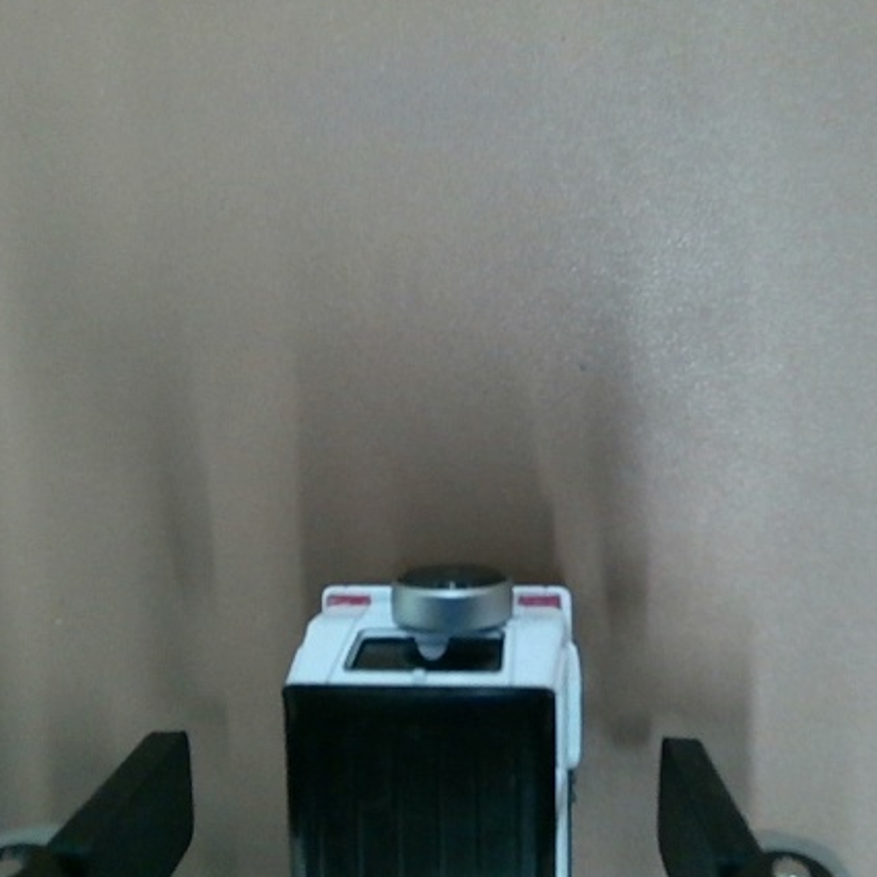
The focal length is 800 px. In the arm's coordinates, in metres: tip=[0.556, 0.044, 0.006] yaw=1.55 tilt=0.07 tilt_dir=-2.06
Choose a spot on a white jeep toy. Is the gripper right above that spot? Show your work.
White jeep toy: at (434, 805)
Spot straight below the gripper: (433, 758)
Error right in the picture ≈ 0.005 m
Error up in the picture ≈ 0.009 m (measured in the arm's xy plane; from this camera angle, the point appears below the landing spot)
Picture right, in the arm's axes = (cos(yaw), sin(yaw)) = (cos(1.55), sin(1.55)) = (0.021, 1.000)
Picture up, in the arm's axes = (-sin(yaw), cos(yaw)) = (-1.000, 0.021)
Move = error right × picture right + error up × picture up = 0.005 × (0.021, 1.000) + 0.009 × (-1.000, 0.021) = (-0.009, 0.005) m
Goal = tip + move = (0.556, 0.044) + (-0.009, 0.005) = (0.547, 0.049) m
Length of the move = √((-0.009)² + 0.005²) = 0.010 m
Lined up (within 0.02 m)? 0.010 < 0.02, so yes
